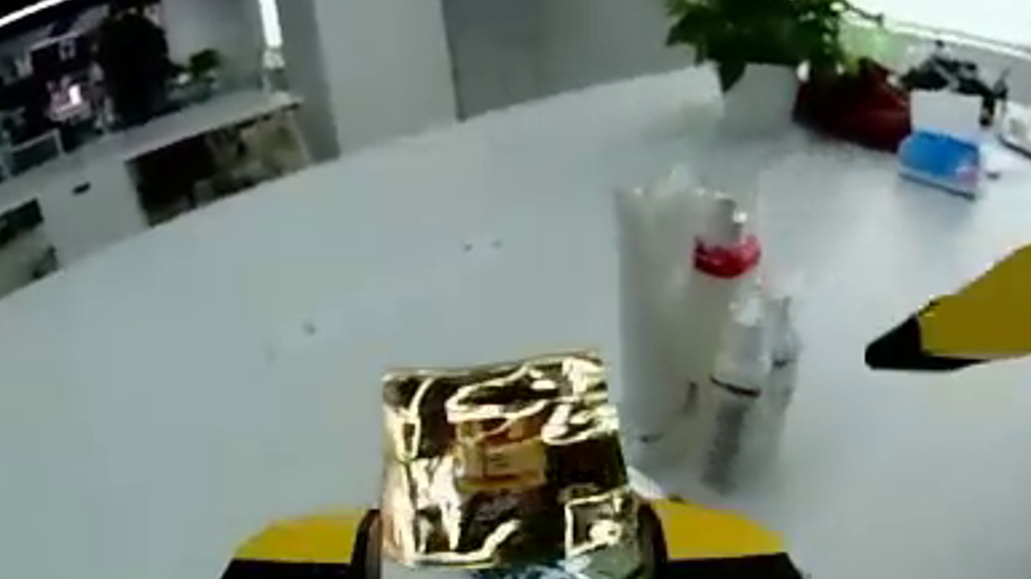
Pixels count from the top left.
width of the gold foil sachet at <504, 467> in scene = 59 mm
